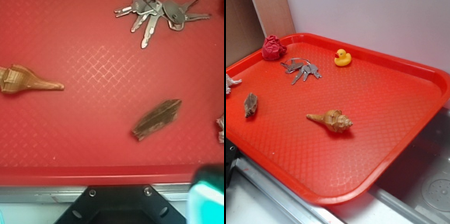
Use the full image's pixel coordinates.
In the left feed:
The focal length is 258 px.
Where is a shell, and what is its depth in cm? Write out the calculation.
Position in the image: (20, 81)
Opposite edges: (23, 67), (24, 89)
Size in pixels = sqrt((24 - 23)^2 + (89 - 67)^2) = 22 px
Physical size: about 2.4 cm
Distance = focal length * physical size / size in pixels = 258 * 2.4 / 22 = 28.1 cm
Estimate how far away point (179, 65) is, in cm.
30.0
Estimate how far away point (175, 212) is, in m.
0.263
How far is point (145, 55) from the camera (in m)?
0.300
